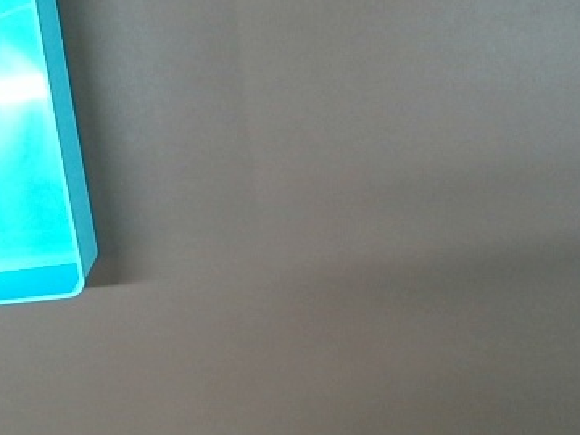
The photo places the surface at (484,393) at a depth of 66.9 cm.
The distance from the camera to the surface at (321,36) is 60.1 cm.
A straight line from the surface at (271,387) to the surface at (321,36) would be 35.4 cm long.
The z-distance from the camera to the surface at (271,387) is 64.9 cm.
